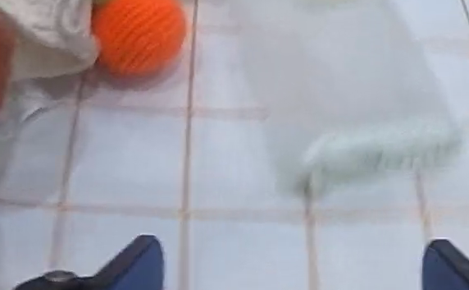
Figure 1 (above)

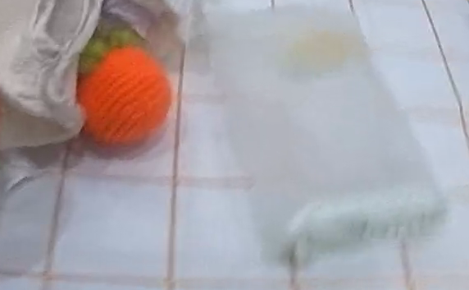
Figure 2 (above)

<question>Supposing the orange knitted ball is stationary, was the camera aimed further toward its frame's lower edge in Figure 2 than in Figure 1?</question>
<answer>no</answer>
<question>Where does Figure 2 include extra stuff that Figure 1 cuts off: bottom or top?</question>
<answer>top</answer>
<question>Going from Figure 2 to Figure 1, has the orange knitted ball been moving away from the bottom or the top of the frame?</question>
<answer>the bottom</answer>
